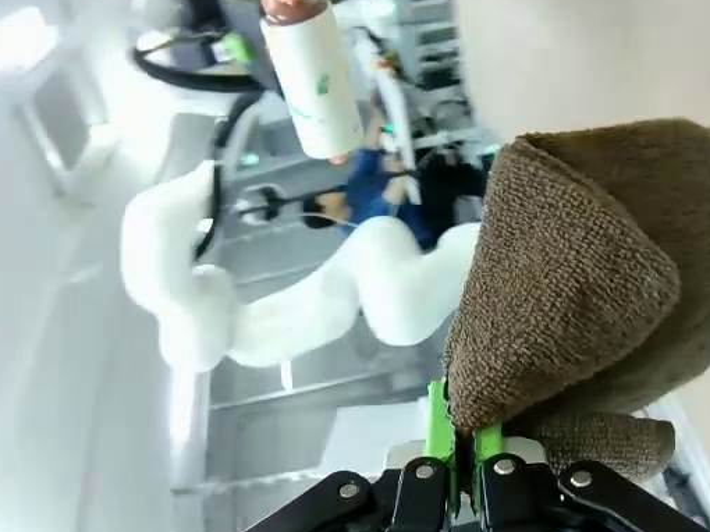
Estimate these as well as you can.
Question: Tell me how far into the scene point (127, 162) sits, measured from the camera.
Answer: Estimated at 3359 millimeters.

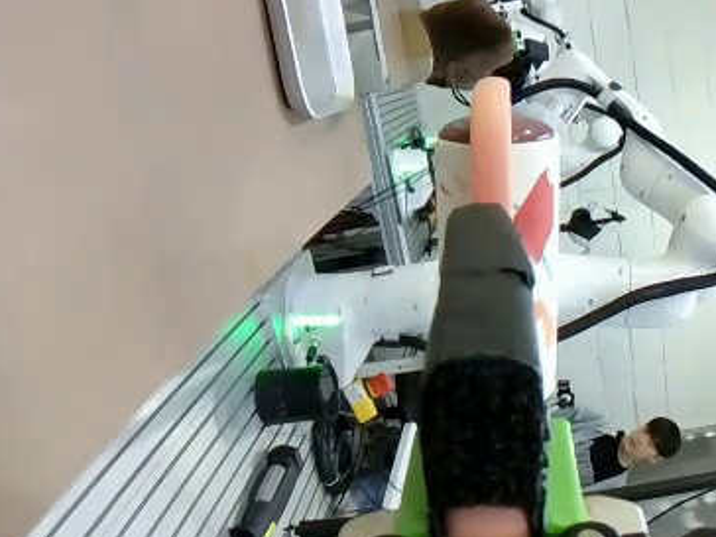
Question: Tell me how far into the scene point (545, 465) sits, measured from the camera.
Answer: Estimated at 105 millimeters.

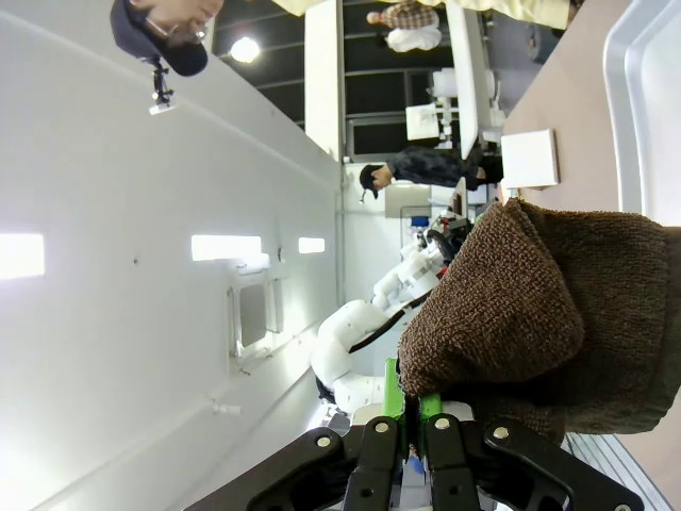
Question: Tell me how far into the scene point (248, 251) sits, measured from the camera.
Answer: Estimated at 3343 millimeters.

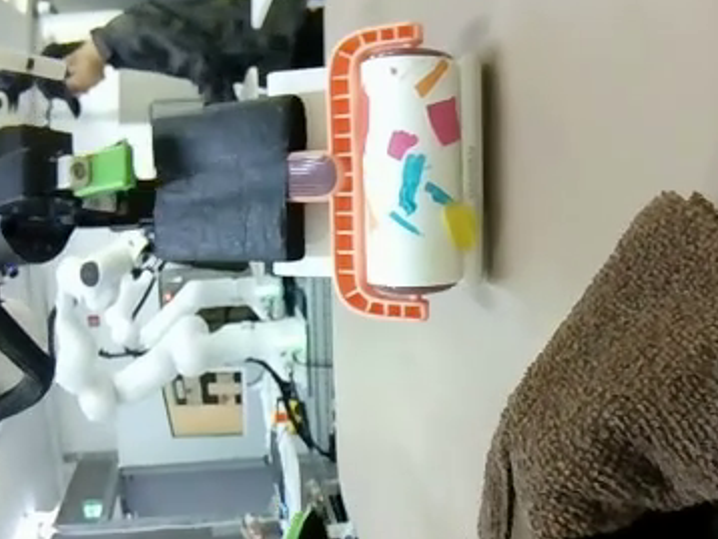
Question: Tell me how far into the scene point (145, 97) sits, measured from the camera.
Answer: Estimated at 5611 millimeters.

